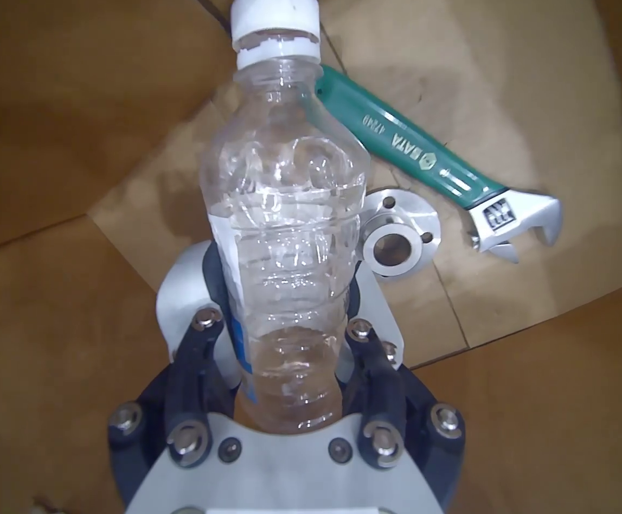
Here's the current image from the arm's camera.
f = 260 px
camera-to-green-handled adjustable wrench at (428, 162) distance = 0.135m.
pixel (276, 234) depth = 0.091m.
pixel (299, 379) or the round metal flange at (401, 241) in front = Pixel (299, 379).
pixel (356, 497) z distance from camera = 0.054m.
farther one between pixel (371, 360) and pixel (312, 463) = Pixel (371, 360).
